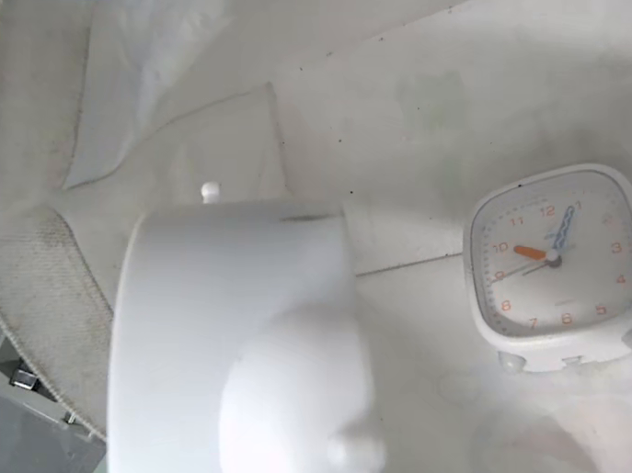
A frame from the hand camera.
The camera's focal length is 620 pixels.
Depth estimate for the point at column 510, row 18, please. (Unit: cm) 29.7 centimeters
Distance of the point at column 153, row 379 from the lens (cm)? 9.8 centimeters
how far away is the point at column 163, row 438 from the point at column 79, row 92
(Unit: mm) 100 millimeters
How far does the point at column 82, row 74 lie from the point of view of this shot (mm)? 162 millimeters
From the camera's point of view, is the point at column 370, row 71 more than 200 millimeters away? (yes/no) Yes
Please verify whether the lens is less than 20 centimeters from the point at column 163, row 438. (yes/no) Yes
